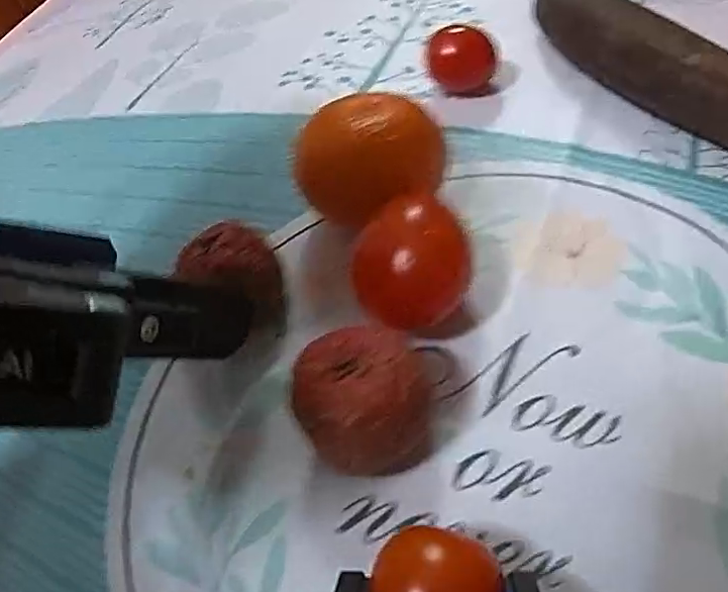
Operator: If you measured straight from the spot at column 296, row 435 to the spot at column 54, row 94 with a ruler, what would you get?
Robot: distance from the spot at column 296, row 435 to the spot at column 54, row 94 is roughly 30 cm
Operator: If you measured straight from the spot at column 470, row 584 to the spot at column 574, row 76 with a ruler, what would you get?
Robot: distance from the spot at column 470, row 584 to the spot at column 574, row 76 is roughly 19 cm
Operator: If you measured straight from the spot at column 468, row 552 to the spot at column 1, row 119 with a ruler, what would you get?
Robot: distance from the spot at column 468, row 552 to the spot at column 1, row 119 is roughly 39 cm
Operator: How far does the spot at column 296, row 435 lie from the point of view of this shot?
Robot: The camera is separated from the spot at column 296, row 435 by 15 cm.
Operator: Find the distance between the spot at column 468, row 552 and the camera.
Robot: The distance from the camera to the spot at column 468, row 552 is 10 cm.
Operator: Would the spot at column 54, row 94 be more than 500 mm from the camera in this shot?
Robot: nope
